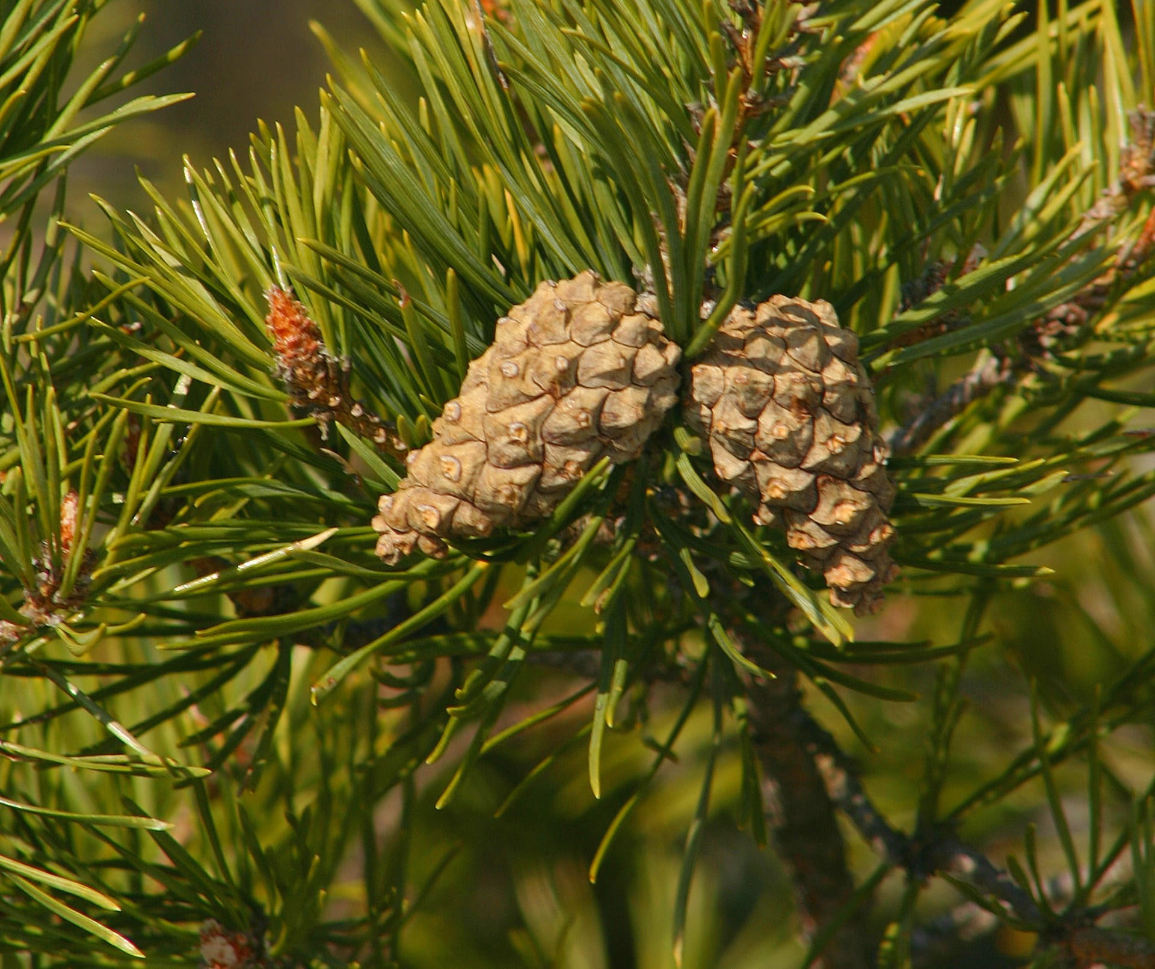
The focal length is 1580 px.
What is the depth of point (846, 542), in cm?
21.8
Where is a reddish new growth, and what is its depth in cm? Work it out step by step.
Position in the image: (319, 373)
Opposite edges: (266, 293), (395, 455)
Span in the image = sqrt((395 - 266)**2 + (455 - 293)**2) = 207 px
True span ~ 2.9 cm
Depth = focal length * true span / span in the image = 1580 * 2.9 / 207 = 22.1 cm
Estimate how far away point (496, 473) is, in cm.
21.2
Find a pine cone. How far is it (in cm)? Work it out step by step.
Position in the image: (802, 439)
Opposite edges: (744, 307), (873, 610)
Span in the image = sqrt((873 - 744)**2 + (610 - 307)**2) = 329 px
True span ~ 4.5 cm
Depth = focal length * true span / span in the image = 1580 * 4.5 / 329 = 21.6 cm
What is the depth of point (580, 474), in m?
0.213
